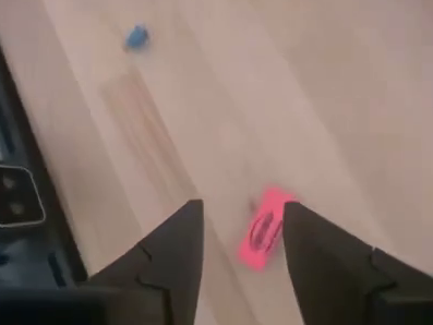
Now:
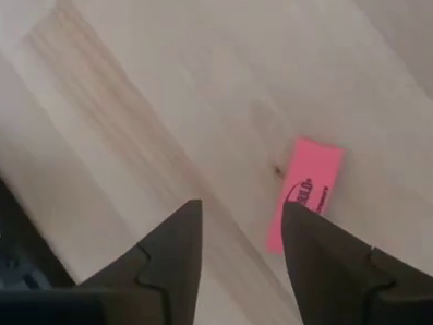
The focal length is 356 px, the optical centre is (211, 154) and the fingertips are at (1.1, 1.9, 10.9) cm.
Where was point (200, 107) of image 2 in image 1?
[208, 152]
